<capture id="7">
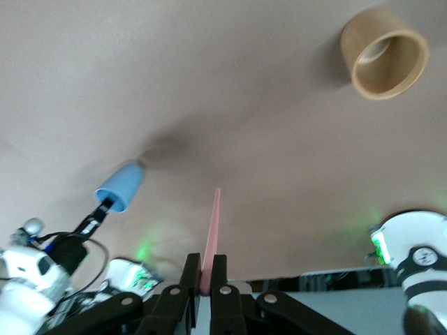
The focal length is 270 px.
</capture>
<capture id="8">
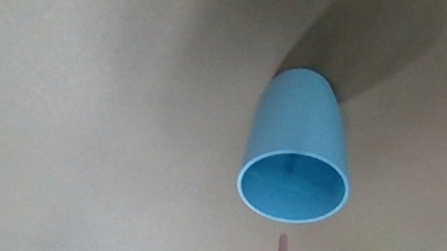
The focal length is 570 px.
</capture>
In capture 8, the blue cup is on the right.
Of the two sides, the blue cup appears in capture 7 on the left.
